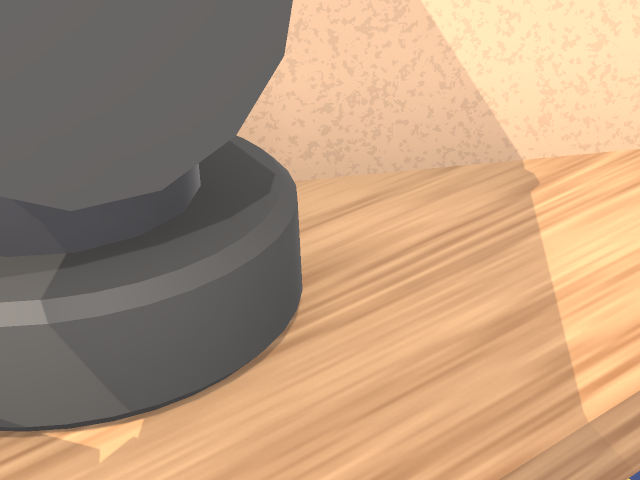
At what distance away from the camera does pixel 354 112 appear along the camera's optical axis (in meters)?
0.39

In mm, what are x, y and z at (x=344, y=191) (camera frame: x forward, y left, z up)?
(389, -8, 16)

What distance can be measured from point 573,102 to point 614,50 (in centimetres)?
2.2

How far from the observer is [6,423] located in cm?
26.5

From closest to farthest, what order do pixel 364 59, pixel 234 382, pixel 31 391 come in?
pixel 31 391, pixel 234 382, pixel 364 59

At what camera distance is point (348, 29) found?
37.8 centimetres

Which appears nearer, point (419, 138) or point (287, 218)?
point (287, 218)

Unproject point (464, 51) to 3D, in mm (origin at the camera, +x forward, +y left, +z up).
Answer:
(387, -49, 64)

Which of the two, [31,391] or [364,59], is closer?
[31,391]

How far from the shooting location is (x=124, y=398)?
26.7cm

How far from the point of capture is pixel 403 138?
0.40 meters

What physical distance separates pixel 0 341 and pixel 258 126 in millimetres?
155

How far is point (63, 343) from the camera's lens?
0.26 m

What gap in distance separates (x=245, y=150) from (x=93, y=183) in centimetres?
8.3

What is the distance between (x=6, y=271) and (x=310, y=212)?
128 millimetres

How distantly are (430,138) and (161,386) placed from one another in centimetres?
16.5

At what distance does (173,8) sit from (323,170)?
15.6 centimetres

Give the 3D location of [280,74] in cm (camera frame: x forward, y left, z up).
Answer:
(38.1, 1.3, 5.5)

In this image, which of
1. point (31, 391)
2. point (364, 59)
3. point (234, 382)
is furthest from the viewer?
point (364, 59)

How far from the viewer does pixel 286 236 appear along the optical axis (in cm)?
29.5

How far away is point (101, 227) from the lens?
0.28m

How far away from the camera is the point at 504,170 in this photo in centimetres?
39.9
